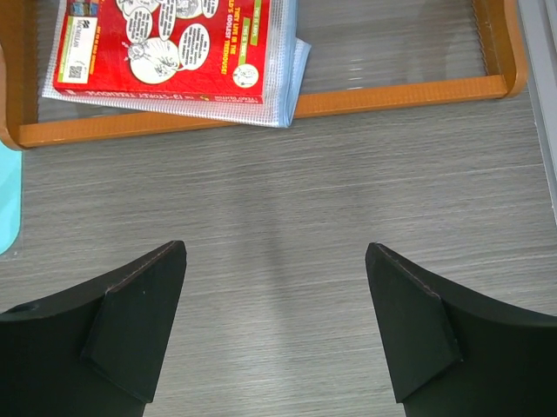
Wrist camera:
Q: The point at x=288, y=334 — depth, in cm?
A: 31 cm
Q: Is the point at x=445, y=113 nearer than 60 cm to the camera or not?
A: yes
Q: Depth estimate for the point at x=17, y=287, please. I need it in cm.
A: 32 cm
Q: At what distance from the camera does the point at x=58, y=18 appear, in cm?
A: 33 cm
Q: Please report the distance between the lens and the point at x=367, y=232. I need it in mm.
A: 325 mm
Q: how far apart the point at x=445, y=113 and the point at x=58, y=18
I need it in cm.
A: 40 cm
